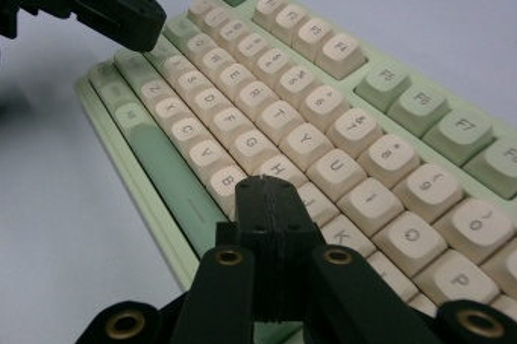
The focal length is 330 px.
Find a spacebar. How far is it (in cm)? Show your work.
Location: (196, 212)
Opposite edges: (160, 195), (193, 173)
Size in pixels = √((193 − 160)² + (195 − 173)²) = 40 px
Real size ≈ 1.8 cm
Depth = focal length × real size / size in pixels = 330 × 1.8 / 40 = 14.8 cm
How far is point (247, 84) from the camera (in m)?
0.169
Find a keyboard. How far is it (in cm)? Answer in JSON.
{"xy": [261, 94], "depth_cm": 16.2}
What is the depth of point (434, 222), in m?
0.118
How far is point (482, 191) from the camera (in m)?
0.120
